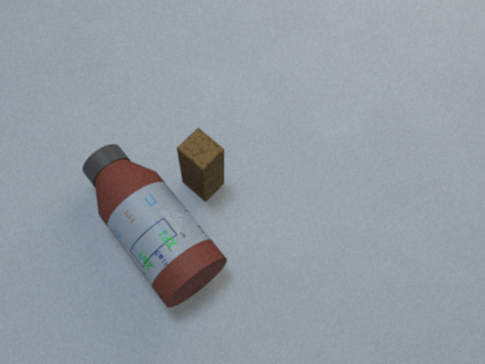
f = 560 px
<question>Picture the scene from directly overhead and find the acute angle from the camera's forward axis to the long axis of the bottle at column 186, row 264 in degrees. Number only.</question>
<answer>43</answer>
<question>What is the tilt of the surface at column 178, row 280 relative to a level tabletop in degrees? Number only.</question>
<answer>25</answer>
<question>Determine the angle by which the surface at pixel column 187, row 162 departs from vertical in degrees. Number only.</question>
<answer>1</answer>
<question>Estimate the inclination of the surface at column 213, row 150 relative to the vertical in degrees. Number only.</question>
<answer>89</answer>
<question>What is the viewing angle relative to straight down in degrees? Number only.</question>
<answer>23</answer>
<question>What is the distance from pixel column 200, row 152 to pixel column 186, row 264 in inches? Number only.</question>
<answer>3</answer>
